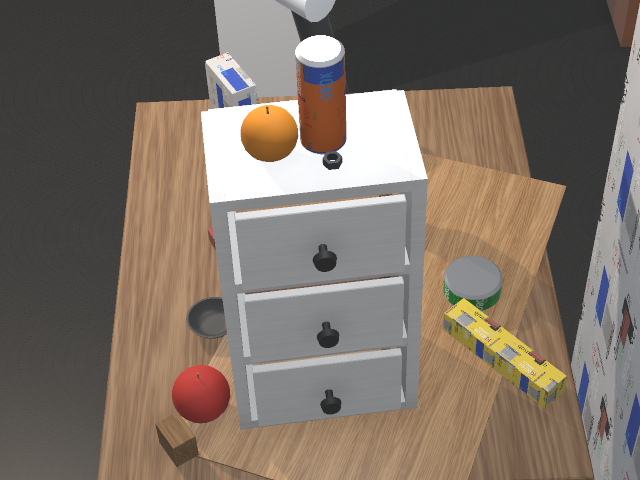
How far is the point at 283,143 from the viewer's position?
1382 millimetres

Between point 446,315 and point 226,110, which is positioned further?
point 446,315

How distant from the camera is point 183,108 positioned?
2152 millimetres

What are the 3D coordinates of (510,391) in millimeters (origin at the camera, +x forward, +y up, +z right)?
(1727, -209, 262)

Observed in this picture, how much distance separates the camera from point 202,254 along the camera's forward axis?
191.9 cm

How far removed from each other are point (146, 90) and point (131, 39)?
0.247 meters

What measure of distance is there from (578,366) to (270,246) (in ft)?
4.706

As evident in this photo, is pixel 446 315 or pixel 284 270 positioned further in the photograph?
pixel 446 315

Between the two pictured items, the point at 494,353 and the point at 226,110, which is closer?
the point at 226,110

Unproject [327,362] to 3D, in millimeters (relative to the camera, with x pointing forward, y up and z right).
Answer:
(1595, -156, 10)

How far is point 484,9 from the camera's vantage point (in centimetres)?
381.2

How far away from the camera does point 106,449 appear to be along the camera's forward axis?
1.683 metres

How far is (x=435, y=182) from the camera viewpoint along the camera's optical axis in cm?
200.6

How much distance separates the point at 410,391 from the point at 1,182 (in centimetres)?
197.5

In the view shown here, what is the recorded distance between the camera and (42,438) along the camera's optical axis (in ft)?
9.172

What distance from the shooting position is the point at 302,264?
145.0cm

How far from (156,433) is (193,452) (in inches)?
2.76

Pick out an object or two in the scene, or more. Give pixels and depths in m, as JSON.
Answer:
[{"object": "box", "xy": [504, 353], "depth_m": 1.720}, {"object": "bowl", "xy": [207, 318], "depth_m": 1.824}]
